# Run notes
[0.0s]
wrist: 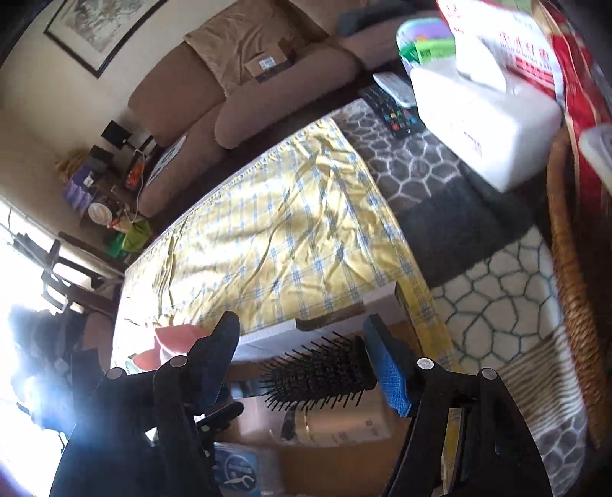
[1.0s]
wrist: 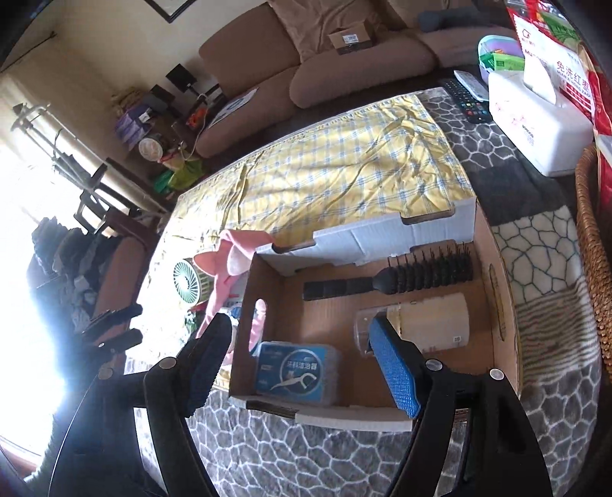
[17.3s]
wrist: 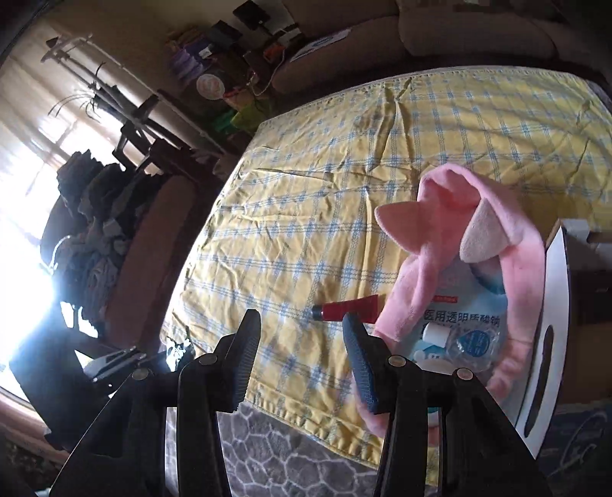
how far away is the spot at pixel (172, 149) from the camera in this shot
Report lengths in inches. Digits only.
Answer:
30
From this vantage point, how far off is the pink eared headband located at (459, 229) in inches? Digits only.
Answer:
6
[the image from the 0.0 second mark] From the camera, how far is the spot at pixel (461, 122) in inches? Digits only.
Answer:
7
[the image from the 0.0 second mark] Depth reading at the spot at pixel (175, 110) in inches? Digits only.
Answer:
43
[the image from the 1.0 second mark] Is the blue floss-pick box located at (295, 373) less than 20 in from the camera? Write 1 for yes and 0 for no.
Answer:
1
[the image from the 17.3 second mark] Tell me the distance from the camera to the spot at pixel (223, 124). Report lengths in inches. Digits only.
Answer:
52
